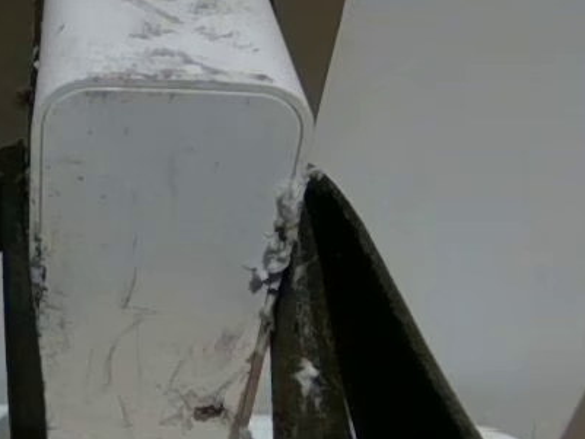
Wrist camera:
The spot at column 493, row 264 has a depth from the camera of 26 cm.
The distance from the camera to the spot at column 356, row 51 is 21 cm.
Of the spot at column 381, row 41 and the spot at column 541, row 337, the more remote from the camera is the spot at column 541, row 337.
From where the picture was taken, the spot at column 445, row 143 is about 23 cm away.
The picture puts the spot at column 559, row 79 at a depth of 23 cm.
